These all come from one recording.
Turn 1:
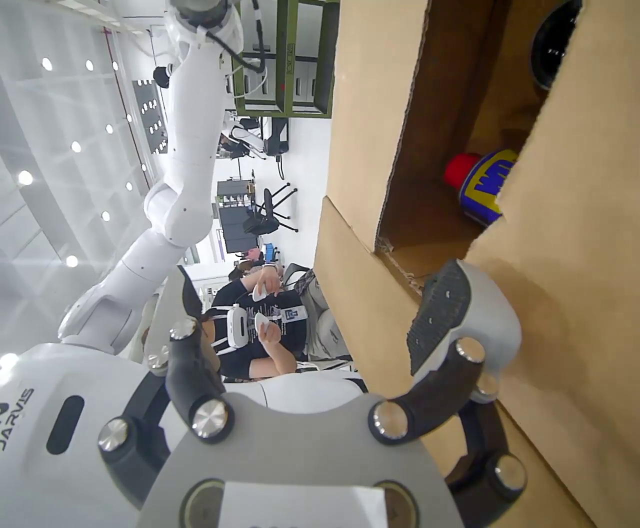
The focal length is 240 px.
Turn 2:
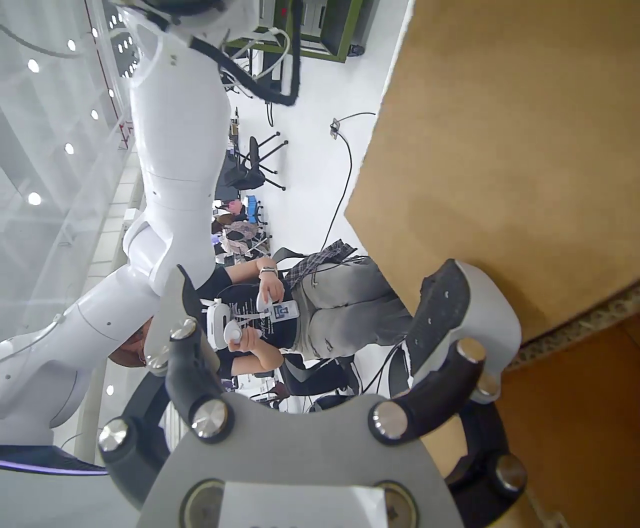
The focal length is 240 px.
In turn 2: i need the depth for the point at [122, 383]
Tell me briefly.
Close to 371 cm.
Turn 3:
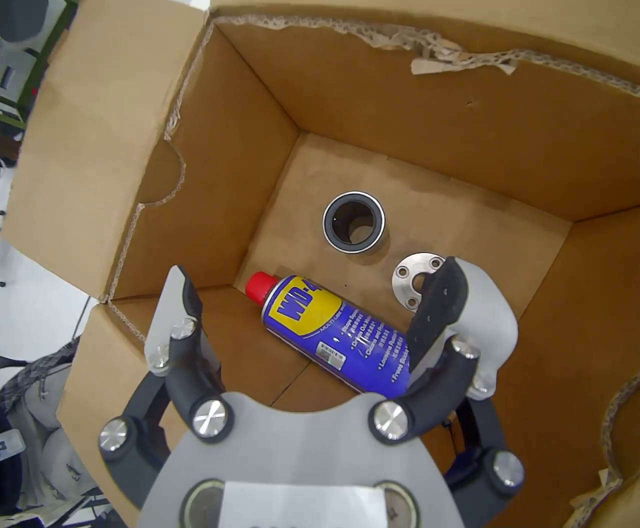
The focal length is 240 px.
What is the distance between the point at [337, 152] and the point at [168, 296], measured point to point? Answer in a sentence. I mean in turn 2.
They're about 186 cm apart.
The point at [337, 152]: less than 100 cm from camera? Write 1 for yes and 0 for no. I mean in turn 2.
0
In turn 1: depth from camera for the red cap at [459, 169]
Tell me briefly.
22 cm from the camera.
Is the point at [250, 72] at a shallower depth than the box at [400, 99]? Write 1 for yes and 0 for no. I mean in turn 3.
0
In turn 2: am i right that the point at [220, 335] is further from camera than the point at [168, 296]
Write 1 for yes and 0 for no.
1
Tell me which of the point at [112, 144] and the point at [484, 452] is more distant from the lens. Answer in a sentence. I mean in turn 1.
The point at [112, 144] lies farther out.
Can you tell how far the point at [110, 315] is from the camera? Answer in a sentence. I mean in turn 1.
That's 45 cm.
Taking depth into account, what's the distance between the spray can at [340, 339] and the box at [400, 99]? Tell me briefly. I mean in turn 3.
Estimated: 18 cm.
